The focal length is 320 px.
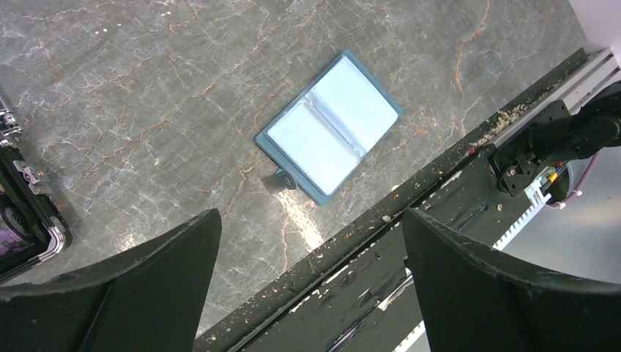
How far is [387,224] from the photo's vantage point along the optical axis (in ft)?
1.30

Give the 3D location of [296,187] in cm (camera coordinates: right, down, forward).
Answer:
(-2.0, 1.1, 34.4)

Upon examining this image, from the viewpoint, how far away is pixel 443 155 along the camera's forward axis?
434mm

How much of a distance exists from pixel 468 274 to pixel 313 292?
0.27 meters

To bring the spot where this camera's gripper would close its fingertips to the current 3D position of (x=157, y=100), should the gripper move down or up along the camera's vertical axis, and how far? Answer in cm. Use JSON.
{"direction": "up", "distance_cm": 9.3}

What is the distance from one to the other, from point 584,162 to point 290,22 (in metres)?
0.53

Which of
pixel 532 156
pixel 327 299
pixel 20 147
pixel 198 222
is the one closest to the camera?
pixel 198 222

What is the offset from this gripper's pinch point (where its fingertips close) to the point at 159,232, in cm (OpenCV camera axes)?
(-14.3, 3.3, 14.3)

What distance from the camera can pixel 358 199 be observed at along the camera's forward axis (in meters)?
0.37

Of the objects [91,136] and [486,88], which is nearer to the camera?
[91,136]

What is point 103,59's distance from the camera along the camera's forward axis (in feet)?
0.95

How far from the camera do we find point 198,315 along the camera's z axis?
0.398 ft

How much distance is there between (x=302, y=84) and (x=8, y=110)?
255 millimetres

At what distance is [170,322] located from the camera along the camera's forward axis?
0.317 ft

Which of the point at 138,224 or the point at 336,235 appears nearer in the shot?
the point at 138,224

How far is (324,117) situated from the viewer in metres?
0.35

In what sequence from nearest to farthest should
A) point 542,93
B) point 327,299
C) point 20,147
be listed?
point 20,147 < point 327,299 < point 542,93

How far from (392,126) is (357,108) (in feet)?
0.20

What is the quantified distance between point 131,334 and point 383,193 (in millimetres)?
331

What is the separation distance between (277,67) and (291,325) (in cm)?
27.4

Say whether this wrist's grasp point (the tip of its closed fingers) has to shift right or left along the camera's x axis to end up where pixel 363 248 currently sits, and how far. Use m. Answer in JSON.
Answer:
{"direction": "right", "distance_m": 0.057}

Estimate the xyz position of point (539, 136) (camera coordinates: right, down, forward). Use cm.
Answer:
(32.0, -5.9, 45.0)

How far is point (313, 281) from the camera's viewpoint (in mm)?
344

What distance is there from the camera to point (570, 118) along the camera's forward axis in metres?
0.42

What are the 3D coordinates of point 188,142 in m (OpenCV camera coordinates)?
(-0.124, -0.034, 0.309)

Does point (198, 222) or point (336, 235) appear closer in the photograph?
point (198, 222)

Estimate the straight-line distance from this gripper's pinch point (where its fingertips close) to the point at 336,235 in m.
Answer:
0.21
